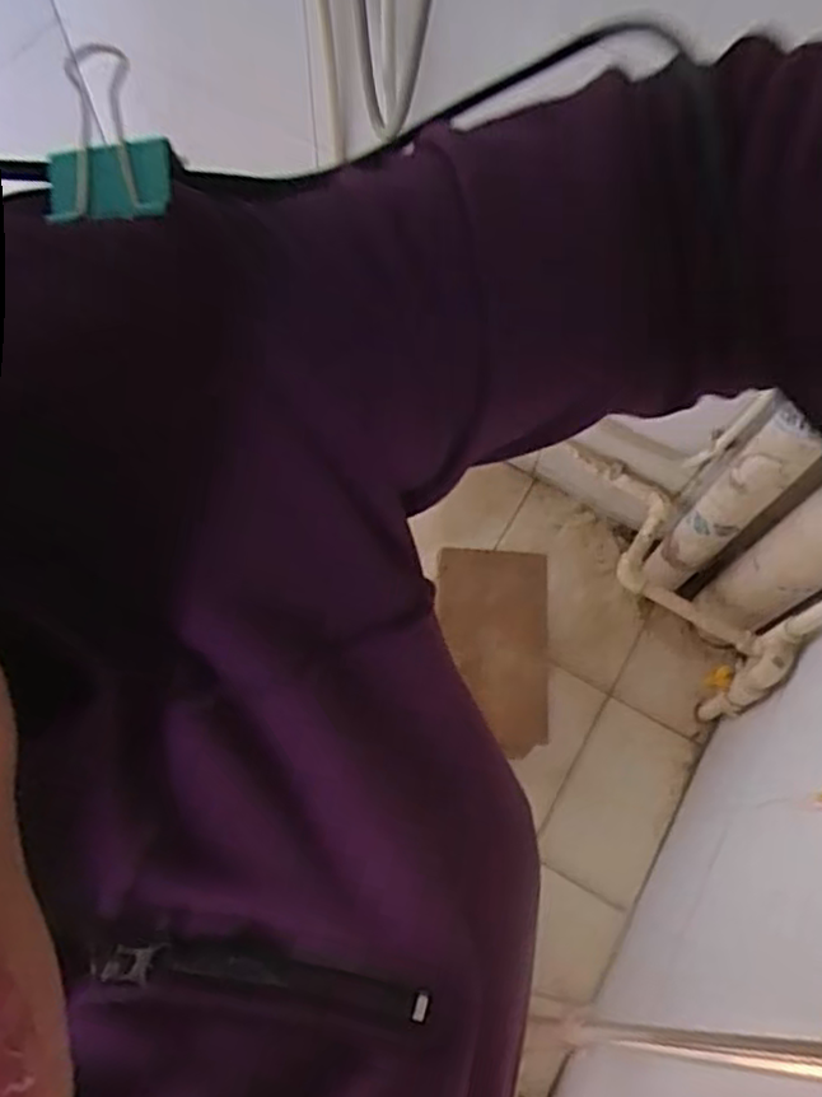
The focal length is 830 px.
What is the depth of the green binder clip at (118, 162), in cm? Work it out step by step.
Endpoints: (109, 44), (109, 219)
True span ~ 4.4 cm
Apparent span = 219 - 44 = 175 px
Depth = focal length * true span / apparent span = 830 * 4.4 / 175 = 20.9 cm
